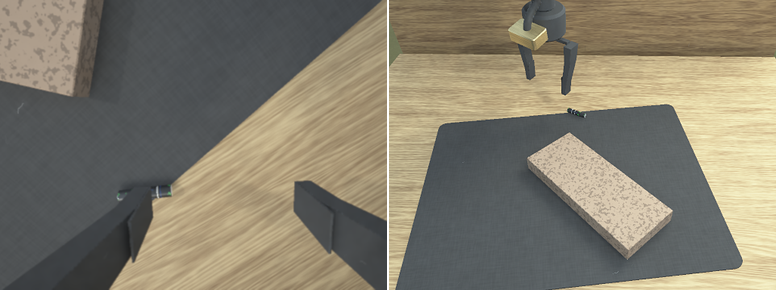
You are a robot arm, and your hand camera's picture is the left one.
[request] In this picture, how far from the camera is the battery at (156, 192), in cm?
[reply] 20.3 centimetres
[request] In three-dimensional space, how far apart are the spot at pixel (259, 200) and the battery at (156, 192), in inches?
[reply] 3.7 inches
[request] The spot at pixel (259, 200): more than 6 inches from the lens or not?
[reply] yes
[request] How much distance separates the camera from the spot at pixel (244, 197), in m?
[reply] 0.219 metres
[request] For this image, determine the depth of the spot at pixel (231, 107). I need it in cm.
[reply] 20.2 centimetres
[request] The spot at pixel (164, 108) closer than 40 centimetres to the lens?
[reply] yes
